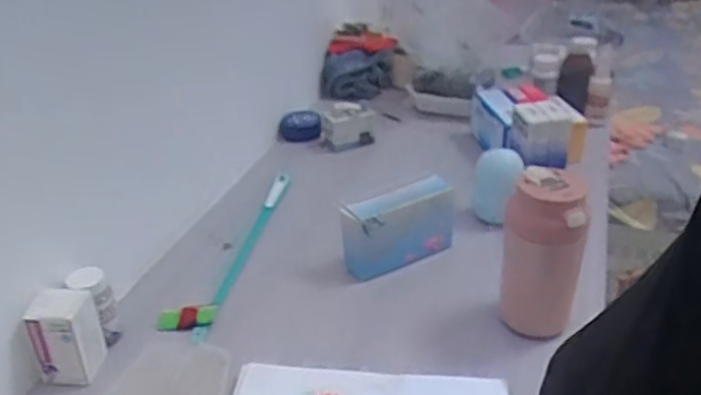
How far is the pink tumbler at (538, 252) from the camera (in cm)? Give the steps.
Endpoints: (554, 168), (530, 338)
Actual size ≈ 17.7 cm
Size in pixels = √((554 - 530)² + (338 - 168)²) = 172 px
Focal length ≈ 670 px
Distance = focal length · actual size / size in pixels = 670 · 17.7 / 172 = 68.9 cm
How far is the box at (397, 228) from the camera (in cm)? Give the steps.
Endpoints: (343, 245), (454, 208)
Actual size ≈ 14.5 cm
Size in pixels = √((454 - 343)² + (245 - 208)²) = 117 px
Distance = focal length · actual size / size in pixels = 670 · 14.5 / 117 = 83.0 cm
